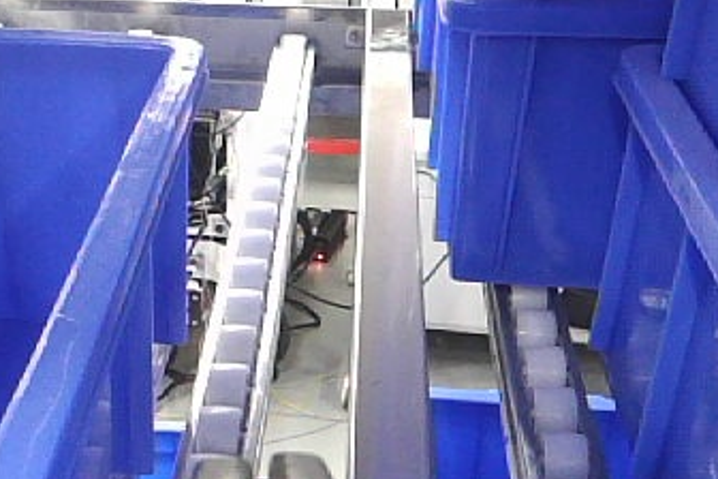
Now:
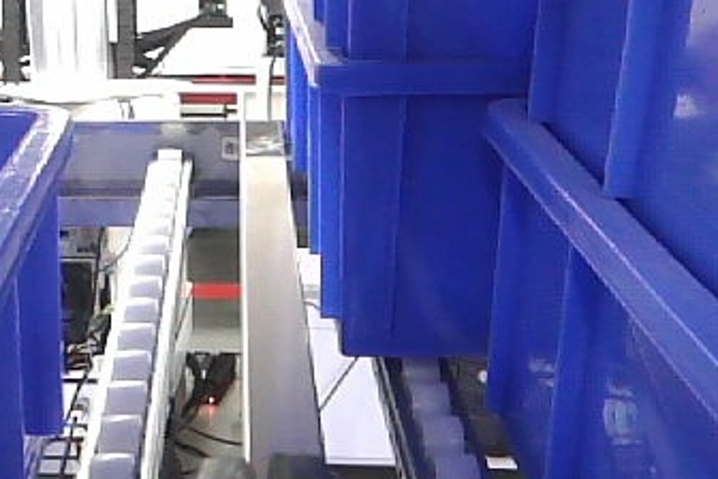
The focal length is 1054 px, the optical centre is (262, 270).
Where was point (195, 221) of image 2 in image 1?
[316, 109]
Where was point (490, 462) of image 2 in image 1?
[589, 395]
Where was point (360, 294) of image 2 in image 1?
[474, 222]
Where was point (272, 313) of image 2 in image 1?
[386, 234]
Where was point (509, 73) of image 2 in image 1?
[647, 17]
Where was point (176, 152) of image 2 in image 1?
[300, 39]
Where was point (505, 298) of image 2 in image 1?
[619, 245]
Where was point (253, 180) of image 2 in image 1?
[376, 80]
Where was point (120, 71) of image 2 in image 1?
out of view
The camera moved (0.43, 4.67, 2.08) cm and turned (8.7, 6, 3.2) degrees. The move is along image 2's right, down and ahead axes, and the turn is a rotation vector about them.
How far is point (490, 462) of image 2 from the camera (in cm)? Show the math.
Match in image 1: (589, 395)
Lens distortion: small
With the camera's turn undone = (589, 395) rotated by (-8.7, -6, -3.2) degrees = (490, 540)
Shift in y = 540 - 462 = 78 px
Pixels from centre = 540 - 270 = 270 px
Depth = (focal length · move down - pixels from centre · move ahead) / shift = (1054 · 4.67 - 270 · 2.08) / 78 = (4922.18 - 561.6) / 78 = 4360.58 / 78 = 55.9 cm
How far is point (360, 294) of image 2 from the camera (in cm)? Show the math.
Match in image 1: (474, 222)
Lens distortion: small
With the camera's turn undone = (474, 222) rotated by (-8.7, -6, -3.2) degrees = (363, 373)
Shift in y = 373 - 294 = 79 px
Pixels from centre = 373 - 270 = 103 px
Depth = (focal length · move down - pixels from centre · move ahead) / shift = (1054 · 4.67 - 103 · 2.08) / 79 = (4922.18 - 214.24) / 79 = 4707.94 / 79 = 59.6 cm
